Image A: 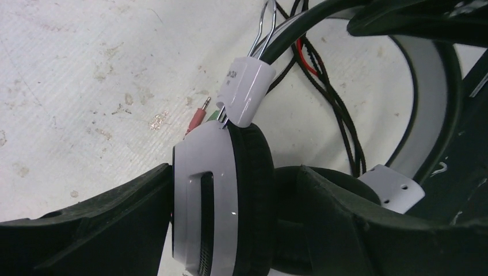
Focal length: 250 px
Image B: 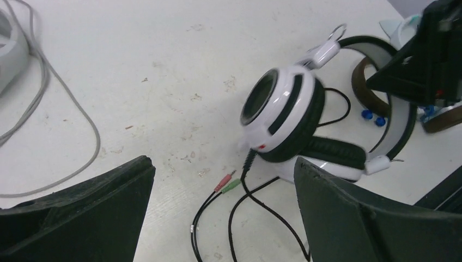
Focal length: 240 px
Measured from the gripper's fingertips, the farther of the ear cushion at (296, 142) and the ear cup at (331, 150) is the ear cup.
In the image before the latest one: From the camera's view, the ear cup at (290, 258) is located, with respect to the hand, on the right.
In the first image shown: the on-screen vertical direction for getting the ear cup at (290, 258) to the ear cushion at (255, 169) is up
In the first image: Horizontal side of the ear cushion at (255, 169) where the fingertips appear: left
